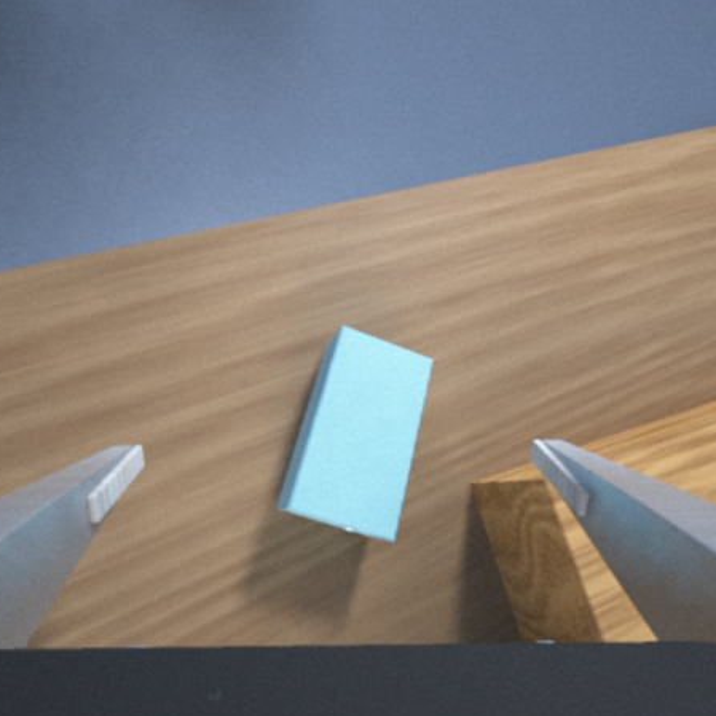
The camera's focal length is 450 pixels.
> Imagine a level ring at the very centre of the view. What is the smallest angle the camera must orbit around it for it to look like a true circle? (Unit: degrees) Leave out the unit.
25
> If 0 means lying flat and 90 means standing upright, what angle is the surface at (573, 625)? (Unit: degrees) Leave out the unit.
90
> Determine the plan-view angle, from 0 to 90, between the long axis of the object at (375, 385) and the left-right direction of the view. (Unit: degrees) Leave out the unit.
75
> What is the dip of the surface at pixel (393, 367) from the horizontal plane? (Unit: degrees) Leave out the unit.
0
